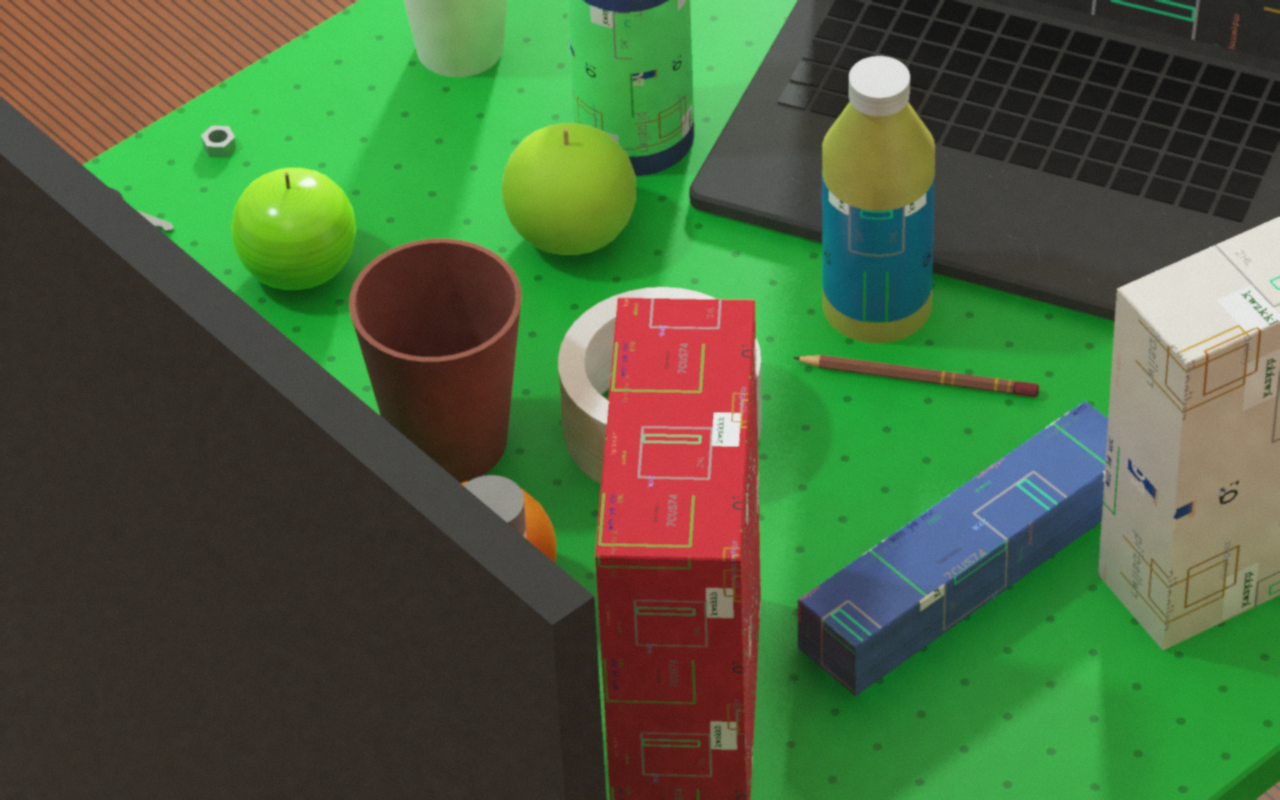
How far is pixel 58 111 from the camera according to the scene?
11.753 ft

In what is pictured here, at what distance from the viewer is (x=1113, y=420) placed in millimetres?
2106

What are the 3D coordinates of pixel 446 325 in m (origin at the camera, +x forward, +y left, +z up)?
(2.254, 0.098, 0.038)

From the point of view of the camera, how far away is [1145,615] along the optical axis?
216.0cm

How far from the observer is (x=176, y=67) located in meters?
3.614

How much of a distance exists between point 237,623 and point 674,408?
0.840ft

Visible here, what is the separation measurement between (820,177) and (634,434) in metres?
0.430

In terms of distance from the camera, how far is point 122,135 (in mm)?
3561

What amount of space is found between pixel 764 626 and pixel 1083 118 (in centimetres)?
38.8

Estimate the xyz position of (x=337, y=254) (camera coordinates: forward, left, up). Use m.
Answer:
(2.319, 0.158, 0.076)

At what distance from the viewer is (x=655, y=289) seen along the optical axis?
2271 mm

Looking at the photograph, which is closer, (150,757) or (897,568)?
(150,757)

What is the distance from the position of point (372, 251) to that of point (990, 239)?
1.077 ft

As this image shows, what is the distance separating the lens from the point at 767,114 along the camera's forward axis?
2.411 meters

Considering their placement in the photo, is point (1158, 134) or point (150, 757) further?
point (1158, 134)

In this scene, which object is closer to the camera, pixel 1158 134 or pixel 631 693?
pixel 631 693

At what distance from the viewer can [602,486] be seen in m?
1.959
